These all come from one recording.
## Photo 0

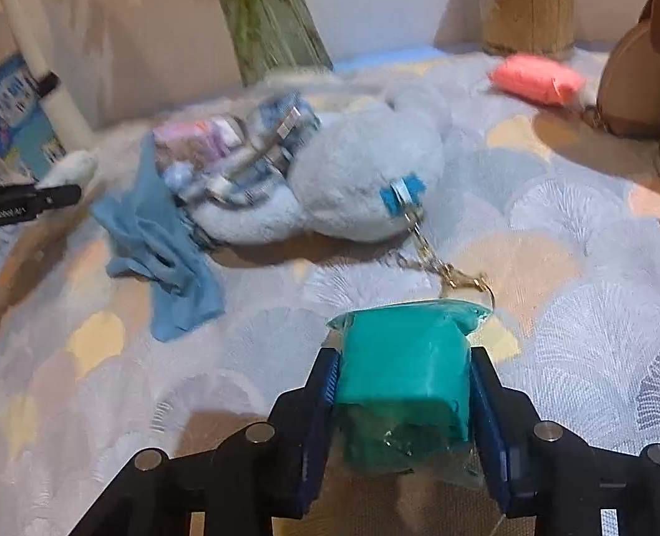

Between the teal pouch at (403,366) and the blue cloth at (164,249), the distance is 13.1 cm.
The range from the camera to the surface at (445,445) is 9.6 cm.
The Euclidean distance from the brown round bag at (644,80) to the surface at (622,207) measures 8.5 cm.
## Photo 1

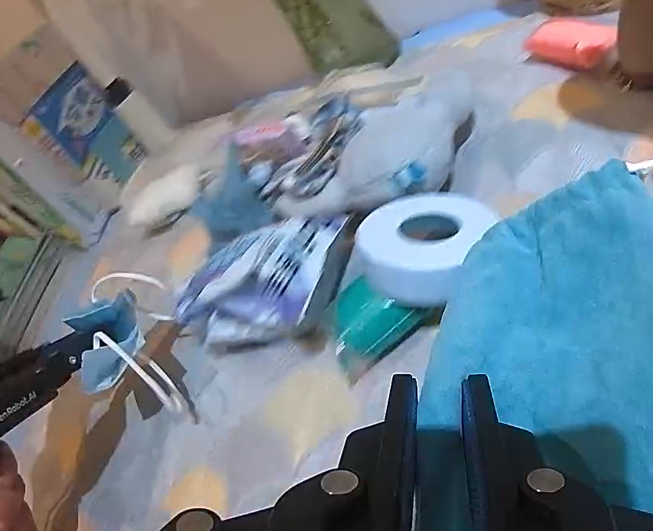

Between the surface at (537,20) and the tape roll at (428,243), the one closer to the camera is the tape roll at (428,243).
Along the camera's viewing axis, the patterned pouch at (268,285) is 24.0 cm out.
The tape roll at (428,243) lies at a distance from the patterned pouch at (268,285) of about 8.8 cm.
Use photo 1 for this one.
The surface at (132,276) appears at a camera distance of 45.0 cm.
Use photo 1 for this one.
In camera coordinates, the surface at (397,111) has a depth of 25.6 cm.
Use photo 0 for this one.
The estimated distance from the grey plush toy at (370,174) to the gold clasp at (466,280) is 5.9 cm.
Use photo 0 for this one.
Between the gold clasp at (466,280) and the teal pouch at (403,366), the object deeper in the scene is the gold clasp.
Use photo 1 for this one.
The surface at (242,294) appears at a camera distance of 24.2 cm.
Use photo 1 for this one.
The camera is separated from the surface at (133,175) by 67.5 cm.
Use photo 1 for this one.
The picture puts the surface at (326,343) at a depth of 24.3 cm.
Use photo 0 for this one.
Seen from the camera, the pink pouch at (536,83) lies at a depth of 20.3 cm.
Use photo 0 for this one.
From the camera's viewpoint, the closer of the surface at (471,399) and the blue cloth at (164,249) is the surface at (471,399).
